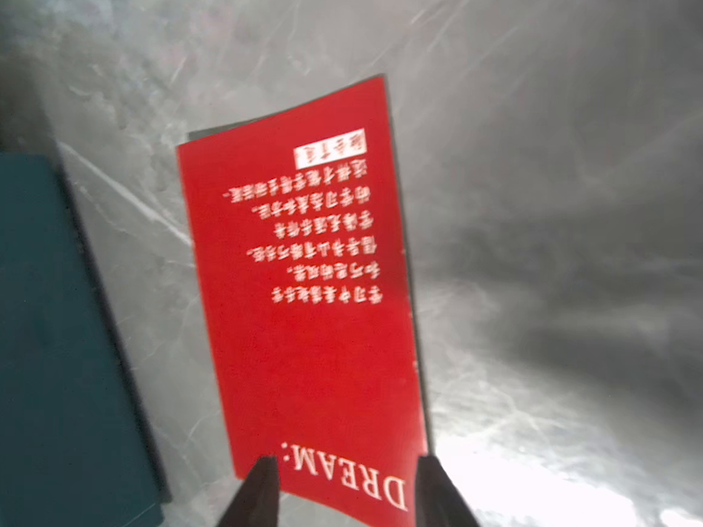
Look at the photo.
### In the direction the gripper is pointing, how far off is the bowed red postcard at [288, 182] (m)? Roughly is fine. Tell me briefly.
Approximately 0.08 m.

### Find the gripper displacement, left-right and up-down in the camera view, that aligns it with the bowed red postcard at [288, 182]. [m] Roughly is fine. Tell me briefly.
Just 0.02 m to the left and 0.04 m up.

